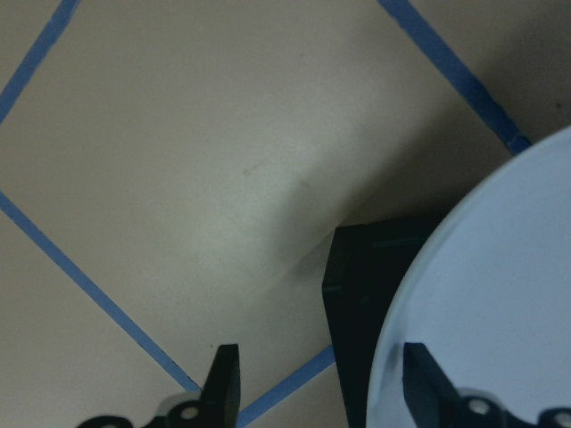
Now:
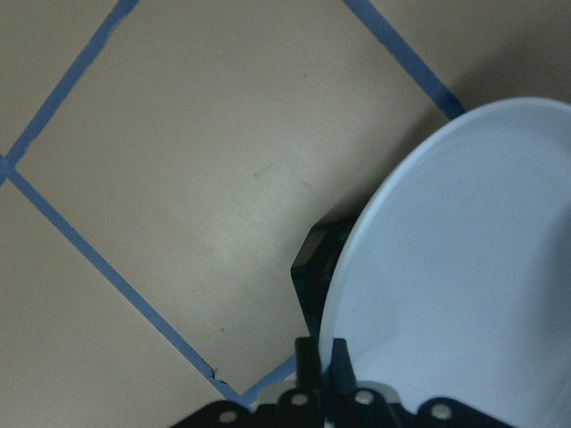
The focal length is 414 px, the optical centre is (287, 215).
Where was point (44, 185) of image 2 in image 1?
[7, 184]
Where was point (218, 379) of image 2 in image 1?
hidden
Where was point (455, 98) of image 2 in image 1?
[479, 82]
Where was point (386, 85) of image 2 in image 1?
[397, 66]
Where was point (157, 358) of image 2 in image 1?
[139, 375]
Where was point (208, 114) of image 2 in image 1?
[189, 102]
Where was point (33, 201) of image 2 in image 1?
out of view
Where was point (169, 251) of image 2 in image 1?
[149, 259]
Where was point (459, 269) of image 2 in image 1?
[486, 287]
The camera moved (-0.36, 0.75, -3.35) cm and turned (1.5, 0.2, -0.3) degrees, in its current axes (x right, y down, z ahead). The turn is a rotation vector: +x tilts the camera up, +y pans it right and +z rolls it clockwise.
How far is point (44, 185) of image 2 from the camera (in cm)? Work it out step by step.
In image 1: (7, 184)
Lens distortion: small
With the camera's turn undone = (7, 184) rotated by (-1.5, -0.2, 0.3) degrees = (5, 193)
Shift in x = 5 - 44 = -39 px
Pixels from centre = 5 - 287 = -282 px
Depth = (focal length × move right - pixels from centre × move ahead) / shift = (414 × (-0.36) - (-282) × (-3.35)) / (-39) = (-149.04 - 944.7) / (-39) = -1093.74 / (-39) = 28.0 cm
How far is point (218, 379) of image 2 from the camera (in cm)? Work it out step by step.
In image 1: hidden, so can't triangulate
Depth ≈ 29.8 cm
